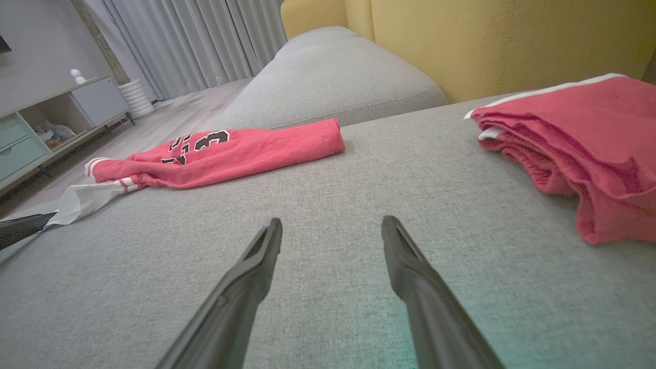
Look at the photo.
**Question:** Now find how far the point at (466, 58) is from the yellow backrest at (487, 41). [cm] No need to be exact. Leave out the unit.
**Answer:** 6

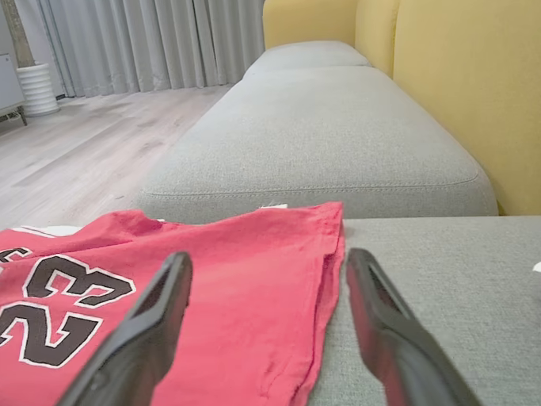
**Question:** Now find how far the point at (244, 140) is from the garment at (247, 248). [cm] No need to be exact. Leave out the unit.
**Answer:** 40

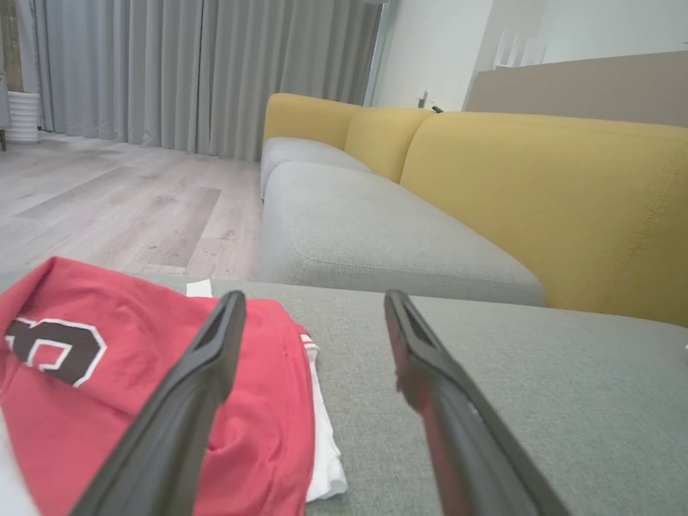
**Question:** Now find how far the garment at (126, 372) is from the point at (610, 196). [cm] No need to be exact. Leave out the unit.
**Answer:** 86

